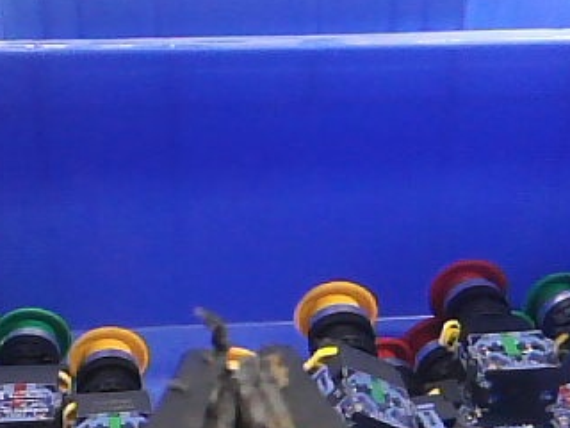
**Question:** If I'm looking through this camera, how far away is the spot at (182, 157)? Answer in centimetres. Return JSON.
**Answer:** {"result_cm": 43.1}

**Question:** Which of the two, the spot at (232, 403) or the spot at (561, 188), is further from the camera? Return JSON.
**Answer:** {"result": "spot at (561, 188)"}

**Question:** What depth does the camera see the spot at (321, 100) at? Answer in centimetres. Return JSON.
**Answer:** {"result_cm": 43.0}

**Question:** Give me the depth of the spot at (219, 227). Answer in centimetres. Return JSON.
**Answer:** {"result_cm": 45.1}

